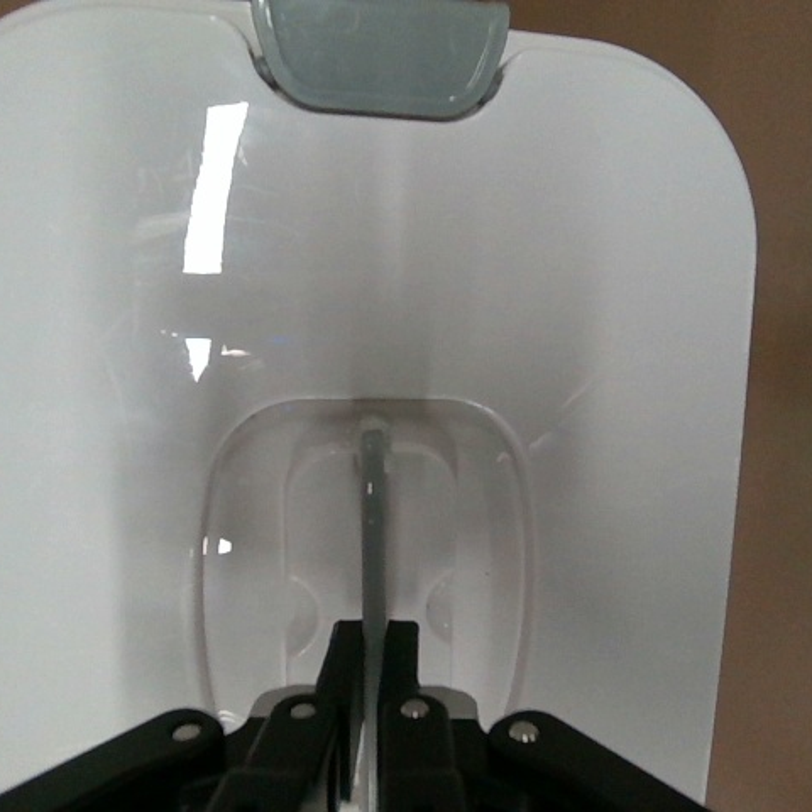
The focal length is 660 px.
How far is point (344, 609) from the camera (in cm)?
18.4
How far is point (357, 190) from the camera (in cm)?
17.6
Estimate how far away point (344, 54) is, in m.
0.167
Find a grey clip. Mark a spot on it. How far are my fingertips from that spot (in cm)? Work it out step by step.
Where the fingertips would meet: pixel (373, 661), depth ~ 16.4 cm
Grey clip: pixel (381, 53), depth ~ 16.8 cm
Forward = object depth - fingertip depth = 16.8 - 16.4 = 0.4 cm
Right of the fingertips ~ 0.2 cm
Down from the fingertips ~ -15.5 cm
Total distance = sqrt(forward**2 + right**2 + down**2) = sqrt(0.4**2 + 0.2**2 + (-15.5)**2) = 15.5 cm
